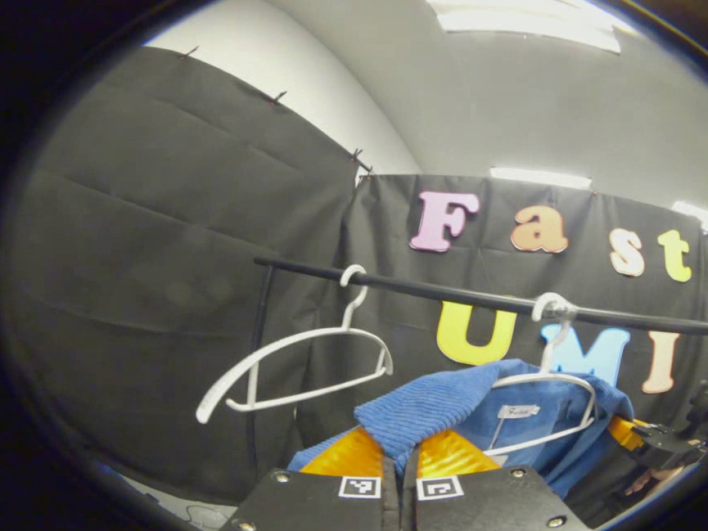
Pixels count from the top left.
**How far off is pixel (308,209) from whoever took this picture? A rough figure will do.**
The camera is 111 cm from pixel (308,209).

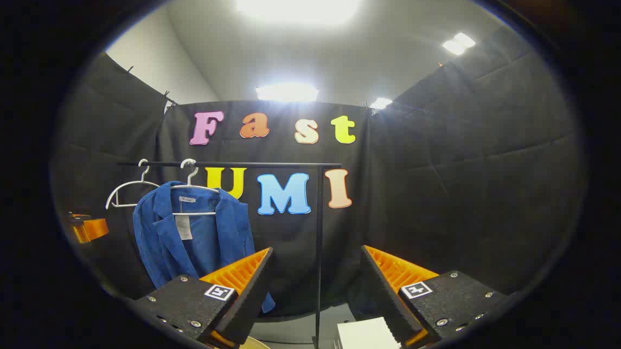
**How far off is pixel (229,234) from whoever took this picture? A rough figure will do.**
The camera is 48 cm from pixel (229,234).

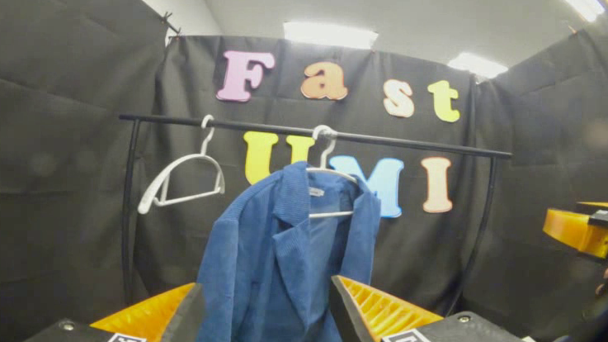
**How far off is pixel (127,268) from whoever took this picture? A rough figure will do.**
The camera is 55 cm from pixel (127,268).

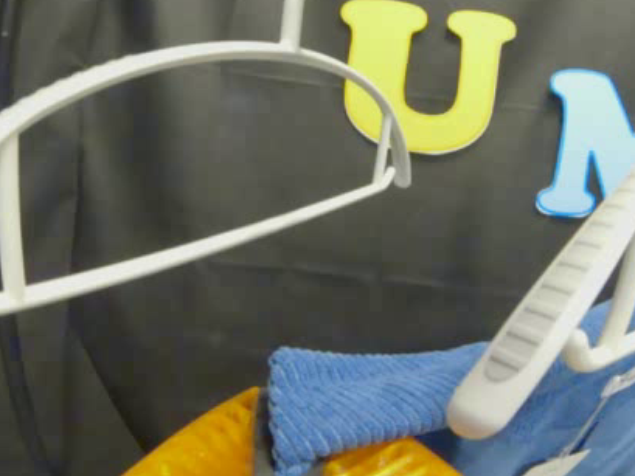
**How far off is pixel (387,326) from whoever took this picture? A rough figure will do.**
The camera is 89 cm from pixel (387,326).

